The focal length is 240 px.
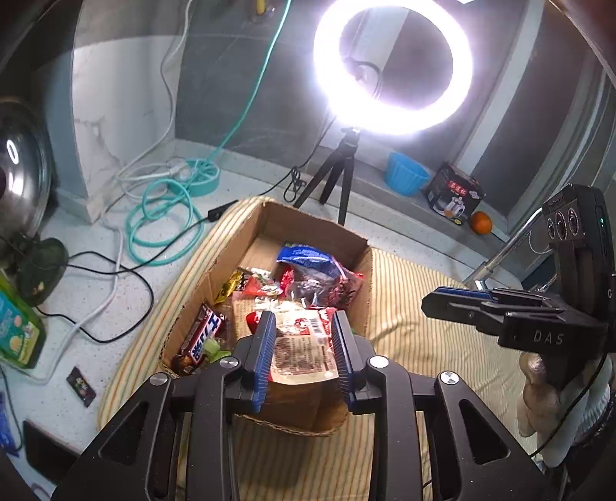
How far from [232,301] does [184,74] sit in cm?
52.2

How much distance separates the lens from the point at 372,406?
66 millimetres

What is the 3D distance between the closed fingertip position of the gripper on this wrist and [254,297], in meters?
0.139

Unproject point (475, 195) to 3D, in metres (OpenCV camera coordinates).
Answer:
(0.423, -0.148, 0.459)

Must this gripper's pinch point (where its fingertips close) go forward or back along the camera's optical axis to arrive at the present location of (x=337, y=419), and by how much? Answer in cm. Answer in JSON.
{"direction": "forward", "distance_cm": 4.4}

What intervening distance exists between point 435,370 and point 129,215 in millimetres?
584

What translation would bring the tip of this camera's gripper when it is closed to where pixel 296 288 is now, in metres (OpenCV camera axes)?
(-0.009, 0.004, 0.156)

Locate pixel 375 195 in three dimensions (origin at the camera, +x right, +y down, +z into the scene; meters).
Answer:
(0.167, -0.141, 0.519)

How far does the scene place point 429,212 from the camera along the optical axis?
1.694ft

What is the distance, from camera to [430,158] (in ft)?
1.805

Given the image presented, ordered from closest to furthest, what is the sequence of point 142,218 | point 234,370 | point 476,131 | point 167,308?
point 234,370 < point 167,308 < point 142,218 < point 476,131

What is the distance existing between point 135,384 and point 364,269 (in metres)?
0.311

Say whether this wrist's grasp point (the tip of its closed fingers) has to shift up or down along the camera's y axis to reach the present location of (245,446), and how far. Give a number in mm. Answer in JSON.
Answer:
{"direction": "down", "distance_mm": 154}

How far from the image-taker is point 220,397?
2.41 inches

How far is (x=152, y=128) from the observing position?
0.391 m

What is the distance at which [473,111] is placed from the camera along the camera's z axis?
419 mm

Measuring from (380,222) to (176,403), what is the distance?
21.92 inches

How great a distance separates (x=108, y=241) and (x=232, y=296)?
0.876 feet

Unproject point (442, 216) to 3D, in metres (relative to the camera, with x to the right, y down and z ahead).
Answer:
(0.353, -0.100, 0.523)

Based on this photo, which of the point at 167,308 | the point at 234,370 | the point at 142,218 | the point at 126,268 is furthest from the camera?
the point at 142,218

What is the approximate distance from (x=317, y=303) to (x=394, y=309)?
0.480 ft

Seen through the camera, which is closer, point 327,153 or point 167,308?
point 167,308

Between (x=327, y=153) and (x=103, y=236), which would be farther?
(x=327, y=153)

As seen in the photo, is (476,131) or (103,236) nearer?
(103,236)

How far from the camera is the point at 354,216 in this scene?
1.797 feet

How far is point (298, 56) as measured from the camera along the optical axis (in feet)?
1.127

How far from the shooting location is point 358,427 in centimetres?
21.4
